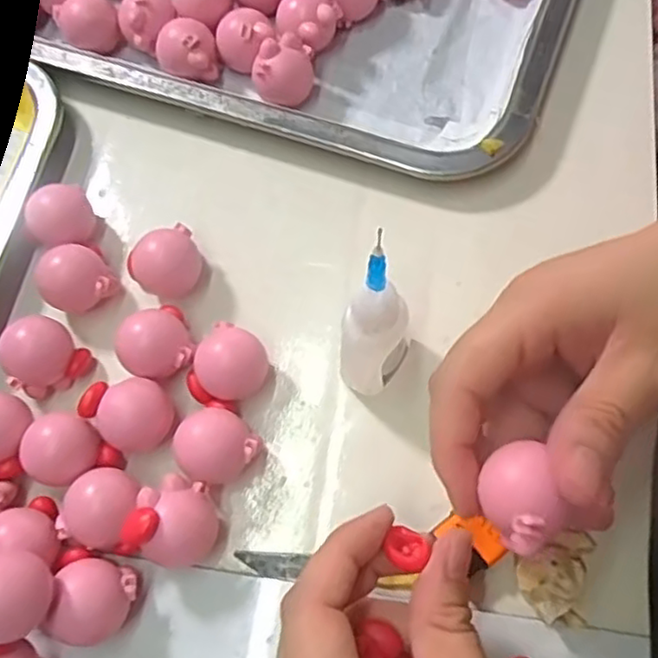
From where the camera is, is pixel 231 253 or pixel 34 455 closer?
pixel 34 455

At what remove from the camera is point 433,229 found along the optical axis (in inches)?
12.29

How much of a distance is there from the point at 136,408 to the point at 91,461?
2.6cm

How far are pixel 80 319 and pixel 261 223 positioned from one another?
3.68 inches

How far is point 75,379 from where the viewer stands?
295mm

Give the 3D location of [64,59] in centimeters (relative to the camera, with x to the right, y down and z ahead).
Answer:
(-13.2, -13.5, 34.1)

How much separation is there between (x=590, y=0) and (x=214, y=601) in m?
0.333

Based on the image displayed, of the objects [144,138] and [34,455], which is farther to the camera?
[144,138]

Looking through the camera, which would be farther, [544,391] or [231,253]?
[231,253]

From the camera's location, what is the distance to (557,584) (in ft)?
0.798

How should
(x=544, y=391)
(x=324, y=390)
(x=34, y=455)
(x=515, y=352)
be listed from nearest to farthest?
(x=515, y=352), (x=544, y=391), (x=34, y=455), (x=324, y=390)

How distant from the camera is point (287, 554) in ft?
0.867

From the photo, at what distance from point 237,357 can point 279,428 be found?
3.6 centimetres

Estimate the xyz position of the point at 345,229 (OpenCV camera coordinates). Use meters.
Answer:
(0.007, -0.047, 0.318)

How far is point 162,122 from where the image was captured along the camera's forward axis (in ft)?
1.134

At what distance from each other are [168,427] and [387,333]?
0.099 meters

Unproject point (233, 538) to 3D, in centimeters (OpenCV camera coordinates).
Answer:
(-3.8, 8.2, 26.8)

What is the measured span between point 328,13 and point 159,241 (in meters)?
0.138

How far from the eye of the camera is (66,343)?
29.0 cm

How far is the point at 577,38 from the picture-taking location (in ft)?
1.110

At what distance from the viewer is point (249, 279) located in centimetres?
31.2

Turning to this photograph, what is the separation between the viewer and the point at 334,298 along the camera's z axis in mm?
305

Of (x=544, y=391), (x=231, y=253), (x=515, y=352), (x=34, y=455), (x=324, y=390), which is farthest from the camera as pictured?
(x=231, y=253)
